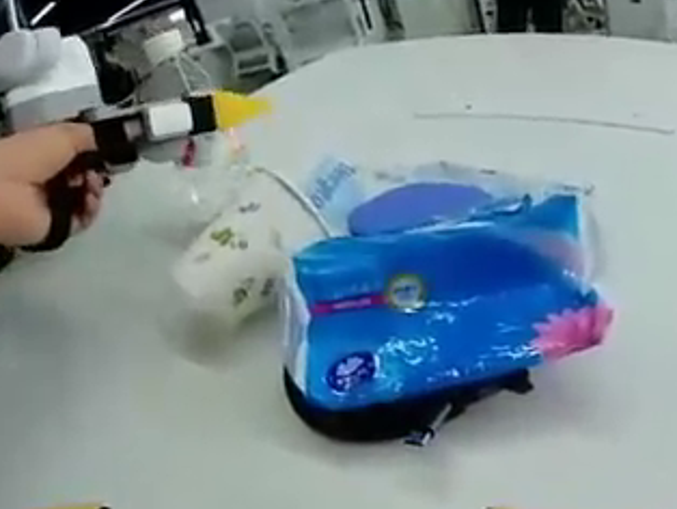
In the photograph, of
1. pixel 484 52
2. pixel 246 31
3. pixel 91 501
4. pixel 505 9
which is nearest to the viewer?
pixel 91 501

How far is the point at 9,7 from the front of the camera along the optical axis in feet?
1.304

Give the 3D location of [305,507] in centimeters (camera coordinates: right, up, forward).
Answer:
(-1.2, -10.1, 16.1)

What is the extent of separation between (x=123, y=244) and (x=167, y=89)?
7.24 inches

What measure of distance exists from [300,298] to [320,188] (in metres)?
0.177

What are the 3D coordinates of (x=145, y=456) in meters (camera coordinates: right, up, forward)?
(-0.098, -0.102, 0.200)

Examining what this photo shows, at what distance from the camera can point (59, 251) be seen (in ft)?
1.613

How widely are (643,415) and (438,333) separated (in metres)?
0.101

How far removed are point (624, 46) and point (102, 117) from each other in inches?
35.60

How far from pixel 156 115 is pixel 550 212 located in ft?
0.783

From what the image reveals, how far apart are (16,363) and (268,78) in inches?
151.77

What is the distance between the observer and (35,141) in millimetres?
224

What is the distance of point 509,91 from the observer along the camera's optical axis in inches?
20.83

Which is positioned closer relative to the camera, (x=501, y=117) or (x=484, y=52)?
(x=501, y=117)

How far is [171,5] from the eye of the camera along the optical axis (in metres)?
4.815

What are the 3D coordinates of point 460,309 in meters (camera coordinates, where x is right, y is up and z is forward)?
(0.051, -0.022, 0.185)

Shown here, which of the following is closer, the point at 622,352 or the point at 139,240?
the point at 622,352

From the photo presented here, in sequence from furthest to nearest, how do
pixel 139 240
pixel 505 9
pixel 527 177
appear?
pixel 505 9
pixel 139 240
pixel 527 177

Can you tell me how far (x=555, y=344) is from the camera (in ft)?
0.520

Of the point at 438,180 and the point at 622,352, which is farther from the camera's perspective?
the point at 438,180

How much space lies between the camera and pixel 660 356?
17.4cm

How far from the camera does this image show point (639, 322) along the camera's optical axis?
0.639 ft

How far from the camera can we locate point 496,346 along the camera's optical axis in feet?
0.547
